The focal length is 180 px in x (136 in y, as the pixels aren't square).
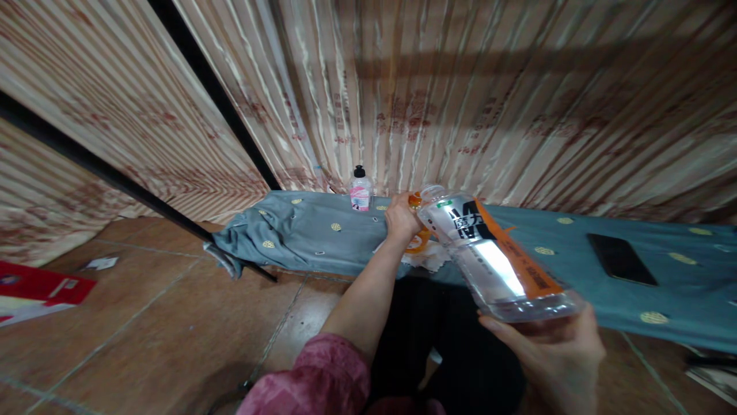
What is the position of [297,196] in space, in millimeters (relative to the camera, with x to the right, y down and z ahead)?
(-246, -76, 694)

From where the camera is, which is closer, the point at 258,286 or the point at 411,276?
the point at 411,276

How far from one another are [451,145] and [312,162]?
705mm

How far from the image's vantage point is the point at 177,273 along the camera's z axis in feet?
3.068

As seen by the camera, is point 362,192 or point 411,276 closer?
point 411,276

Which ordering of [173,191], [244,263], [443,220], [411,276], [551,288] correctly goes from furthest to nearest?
[173,191] → [244,263] → [411,276] → [443,220] → [551,288]

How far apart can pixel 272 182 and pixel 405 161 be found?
0.601 metres

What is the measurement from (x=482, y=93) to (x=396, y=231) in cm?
75.1

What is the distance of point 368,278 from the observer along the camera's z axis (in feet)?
0.871

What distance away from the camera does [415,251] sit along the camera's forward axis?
47.2 centimetres

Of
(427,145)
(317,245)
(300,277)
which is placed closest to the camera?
(317,245)

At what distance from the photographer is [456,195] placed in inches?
9.57

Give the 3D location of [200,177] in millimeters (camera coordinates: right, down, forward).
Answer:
(-1240, -356, 1410)

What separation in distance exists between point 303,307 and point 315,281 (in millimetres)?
135

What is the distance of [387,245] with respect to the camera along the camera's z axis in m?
0.308

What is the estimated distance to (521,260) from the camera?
0.584 ft

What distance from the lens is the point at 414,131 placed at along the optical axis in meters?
0.751

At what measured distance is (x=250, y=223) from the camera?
52.0 centimetres

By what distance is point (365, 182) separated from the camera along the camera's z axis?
1.736 ft

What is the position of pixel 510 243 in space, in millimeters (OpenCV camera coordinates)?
(155, 44, 194)

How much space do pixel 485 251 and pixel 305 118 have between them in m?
0.946

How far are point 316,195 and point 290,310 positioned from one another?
63.3 cm

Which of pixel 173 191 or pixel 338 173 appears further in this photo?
pixel 173 191
